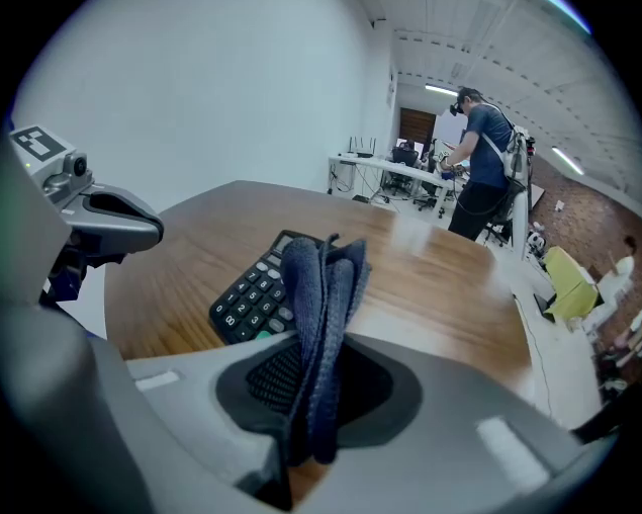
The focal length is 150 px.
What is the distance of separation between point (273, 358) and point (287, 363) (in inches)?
0.53

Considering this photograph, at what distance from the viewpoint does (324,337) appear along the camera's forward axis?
9.2 centimetres

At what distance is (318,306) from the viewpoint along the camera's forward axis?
10.0 centimetres

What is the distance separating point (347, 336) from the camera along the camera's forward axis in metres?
0.093

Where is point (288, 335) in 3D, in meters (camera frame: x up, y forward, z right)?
(-0.051, 0.091, -0.021)

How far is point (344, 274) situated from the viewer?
11.4 centimetres

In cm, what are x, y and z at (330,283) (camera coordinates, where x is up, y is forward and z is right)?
(-1.9, 10.9, 0.7)

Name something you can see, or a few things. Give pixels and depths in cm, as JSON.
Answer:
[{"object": "folded dark blue cloth", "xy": [323, 287], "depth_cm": 10.6}]

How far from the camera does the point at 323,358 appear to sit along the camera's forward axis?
0.080 meters

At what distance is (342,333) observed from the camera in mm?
94

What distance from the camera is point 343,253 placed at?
12.8cm

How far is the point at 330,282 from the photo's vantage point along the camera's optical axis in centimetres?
10.9
